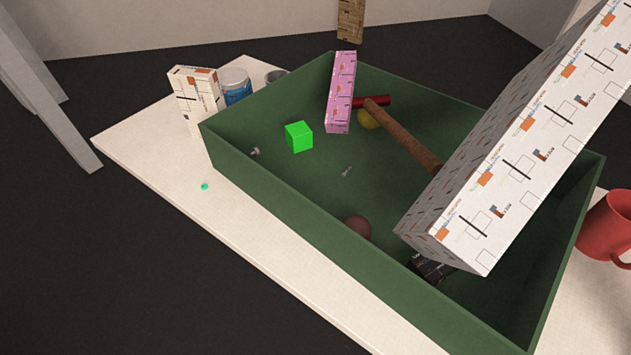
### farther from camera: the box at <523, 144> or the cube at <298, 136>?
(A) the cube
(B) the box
A

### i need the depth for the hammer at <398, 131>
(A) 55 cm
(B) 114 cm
A

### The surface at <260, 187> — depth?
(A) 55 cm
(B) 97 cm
A

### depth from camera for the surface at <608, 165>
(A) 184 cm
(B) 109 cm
A

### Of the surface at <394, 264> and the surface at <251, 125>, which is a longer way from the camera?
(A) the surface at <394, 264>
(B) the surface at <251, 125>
B

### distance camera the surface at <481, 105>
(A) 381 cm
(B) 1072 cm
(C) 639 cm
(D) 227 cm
D

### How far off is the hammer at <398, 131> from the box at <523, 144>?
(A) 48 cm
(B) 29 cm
B

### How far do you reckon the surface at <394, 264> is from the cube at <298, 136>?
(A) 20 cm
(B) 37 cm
B

